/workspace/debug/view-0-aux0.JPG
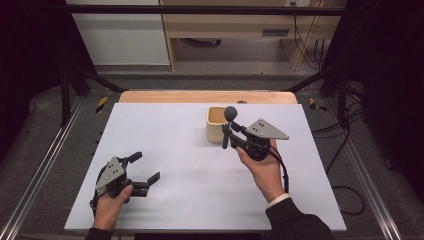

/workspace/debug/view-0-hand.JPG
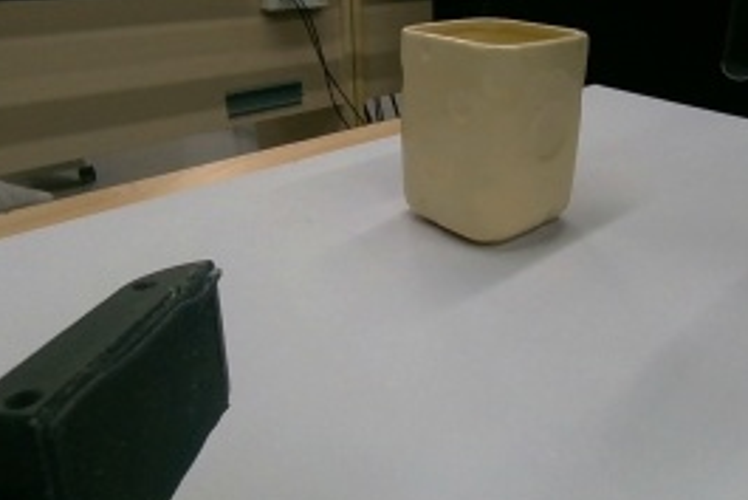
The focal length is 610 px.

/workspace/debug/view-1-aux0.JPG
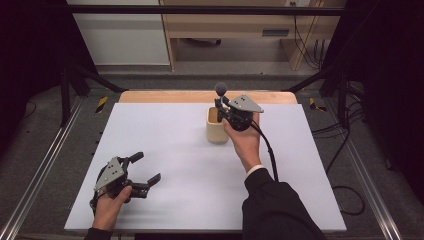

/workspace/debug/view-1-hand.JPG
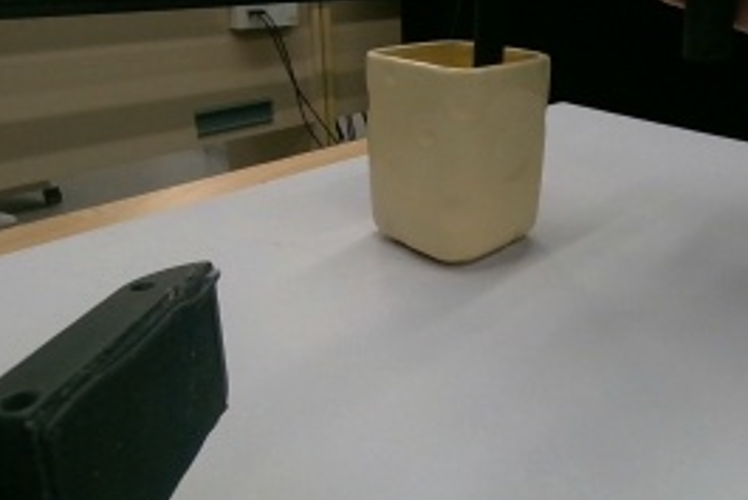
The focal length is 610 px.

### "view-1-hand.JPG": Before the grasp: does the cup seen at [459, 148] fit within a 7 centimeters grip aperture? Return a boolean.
False

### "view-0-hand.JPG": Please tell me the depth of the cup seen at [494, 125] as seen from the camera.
That's 30.6 centimeters.

